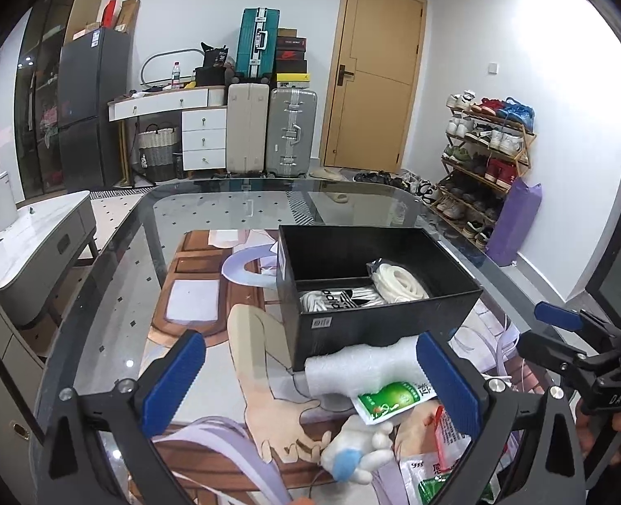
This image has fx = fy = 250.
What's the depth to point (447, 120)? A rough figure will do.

Approximately 1.82 m.

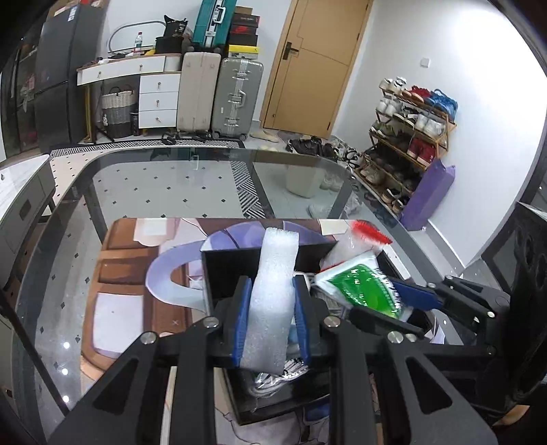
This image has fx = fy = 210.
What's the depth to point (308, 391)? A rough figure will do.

Approximately 0.14 m.

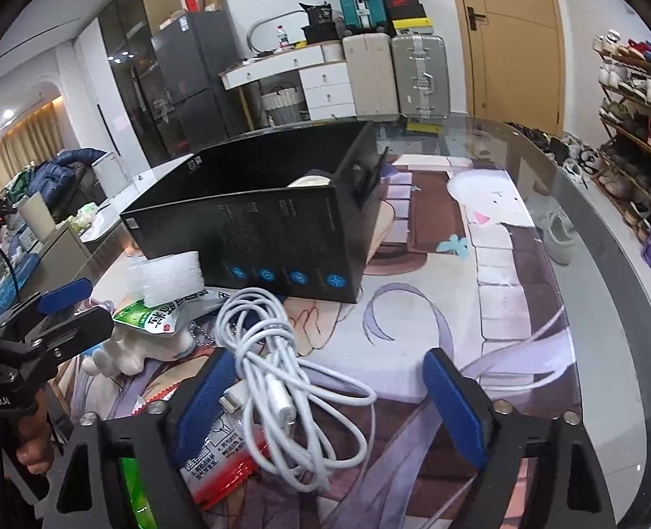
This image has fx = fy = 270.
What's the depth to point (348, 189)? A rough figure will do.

Approximately 0.13 m.

